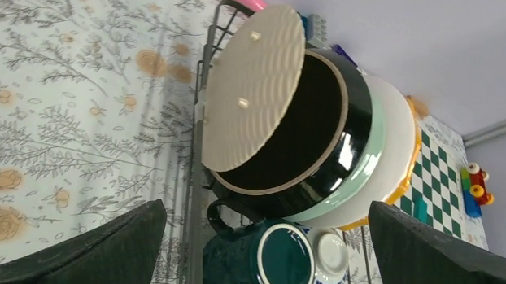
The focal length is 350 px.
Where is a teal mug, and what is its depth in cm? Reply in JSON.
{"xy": [259, 265], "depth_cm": 30.1}
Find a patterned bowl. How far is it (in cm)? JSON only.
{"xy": [331, 253], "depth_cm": 40.6}
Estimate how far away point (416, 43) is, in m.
0.699
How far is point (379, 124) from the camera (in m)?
0.348
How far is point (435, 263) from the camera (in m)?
0.088
